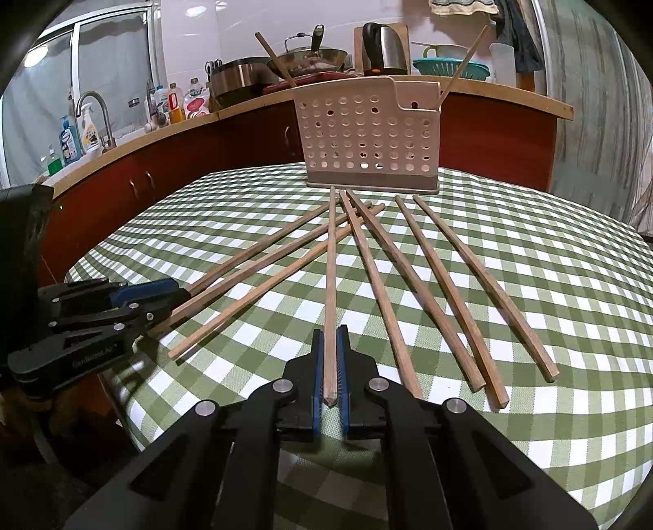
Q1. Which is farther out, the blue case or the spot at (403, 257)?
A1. Not in the image.

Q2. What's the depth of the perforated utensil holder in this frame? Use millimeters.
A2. 261

